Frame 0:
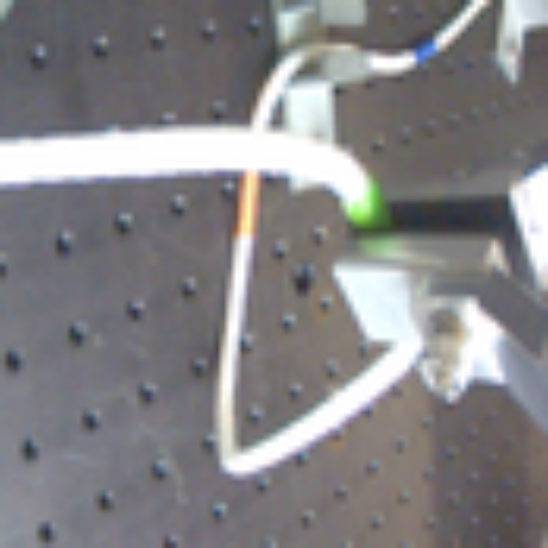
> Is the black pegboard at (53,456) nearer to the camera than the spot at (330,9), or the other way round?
The black pegboard at (53,456)
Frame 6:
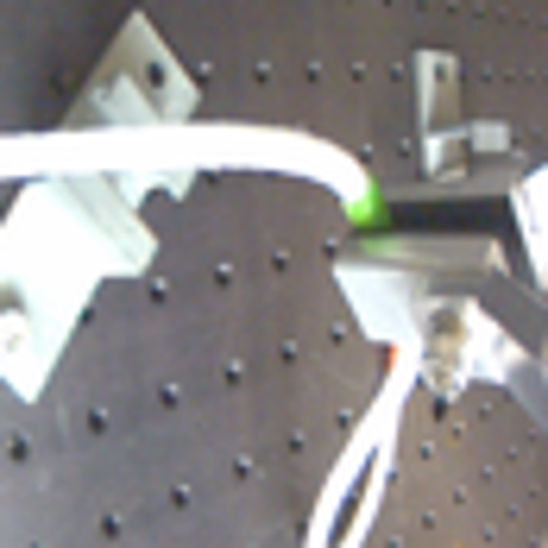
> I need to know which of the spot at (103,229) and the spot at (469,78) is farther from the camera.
The spot at (469,78)
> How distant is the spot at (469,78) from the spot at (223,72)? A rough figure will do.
15 cm
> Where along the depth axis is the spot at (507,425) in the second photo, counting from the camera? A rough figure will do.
32 cm
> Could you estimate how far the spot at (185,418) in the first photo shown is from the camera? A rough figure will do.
26 cm
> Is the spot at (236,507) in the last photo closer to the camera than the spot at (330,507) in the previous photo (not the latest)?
Yep
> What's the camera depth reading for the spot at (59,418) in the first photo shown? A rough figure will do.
22 cm
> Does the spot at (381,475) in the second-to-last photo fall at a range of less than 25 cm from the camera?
Nope
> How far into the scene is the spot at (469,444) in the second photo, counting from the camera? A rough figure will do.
30 cm
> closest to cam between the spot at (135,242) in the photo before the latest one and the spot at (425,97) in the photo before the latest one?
The spot at (135,242) in the photo before the latest one
